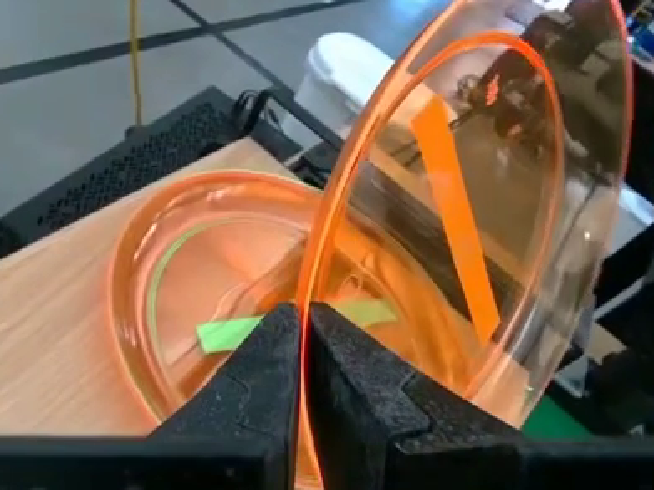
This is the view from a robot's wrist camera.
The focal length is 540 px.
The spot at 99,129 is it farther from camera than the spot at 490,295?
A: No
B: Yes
B
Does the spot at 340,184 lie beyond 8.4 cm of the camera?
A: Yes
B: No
A
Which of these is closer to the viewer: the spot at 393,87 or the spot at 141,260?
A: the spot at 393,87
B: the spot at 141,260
A
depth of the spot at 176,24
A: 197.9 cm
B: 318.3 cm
A
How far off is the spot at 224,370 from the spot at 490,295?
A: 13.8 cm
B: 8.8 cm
A
